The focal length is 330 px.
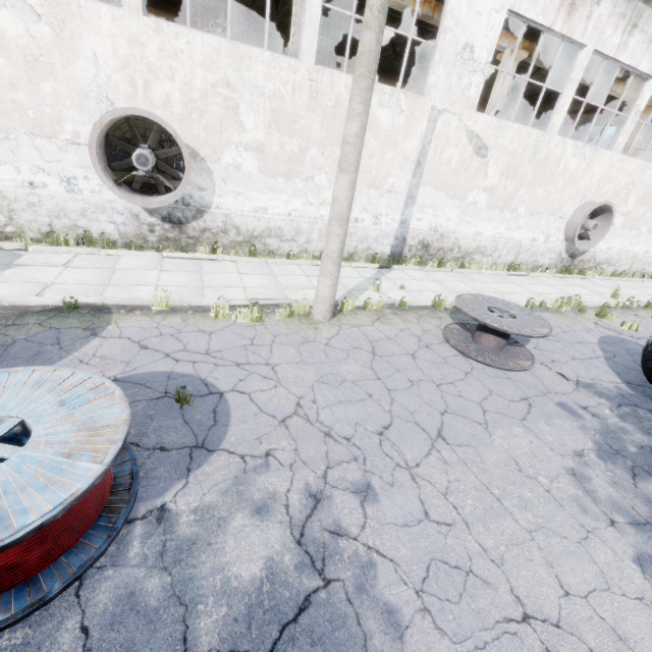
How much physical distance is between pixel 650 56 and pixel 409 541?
61.6 feet

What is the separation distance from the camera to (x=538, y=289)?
13.0m

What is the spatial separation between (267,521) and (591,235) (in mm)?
19219

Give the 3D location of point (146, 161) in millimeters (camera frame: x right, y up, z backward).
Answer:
(-4486, 4105, -8133)

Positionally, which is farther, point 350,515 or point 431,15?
point 431,15

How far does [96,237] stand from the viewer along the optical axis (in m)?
9.12

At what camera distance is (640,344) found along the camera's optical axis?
375 inches

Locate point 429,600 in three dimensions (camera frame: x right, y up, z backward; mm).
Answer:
(941, -2499, -2967)

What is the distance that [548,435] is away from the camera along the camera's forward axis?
5270 millimetres

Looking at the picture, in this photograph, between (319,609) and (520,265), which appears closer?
(319,609)

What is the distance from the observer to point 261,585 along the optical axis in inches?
112

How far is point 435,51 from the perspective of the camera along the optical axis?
979cm

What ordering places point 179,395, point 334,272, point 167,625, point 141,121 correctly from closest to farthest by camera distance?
point 167,625
point 179,395
point 334,272
point 141,121

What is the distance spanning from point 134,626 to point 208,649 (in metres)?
0.59

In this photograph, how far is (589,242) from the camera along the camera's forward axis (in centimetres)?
1551

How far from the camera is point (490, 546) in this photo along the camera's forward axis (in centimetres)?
350

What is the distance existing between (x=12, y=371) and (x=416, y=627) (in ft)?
15.0

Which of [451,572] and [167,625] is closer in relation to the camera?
[167,625]

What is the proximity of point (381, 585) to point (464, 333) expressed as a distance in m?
6.24

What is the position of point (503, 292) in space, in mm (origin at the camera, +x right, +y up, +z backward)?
(6463, 1204, -11852)

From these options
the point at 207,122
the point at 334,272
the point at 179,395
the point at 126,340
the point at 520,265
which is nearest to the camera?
the point at 179,395

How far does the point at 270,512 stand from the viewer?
343cm

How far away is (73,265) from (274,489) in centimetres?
772
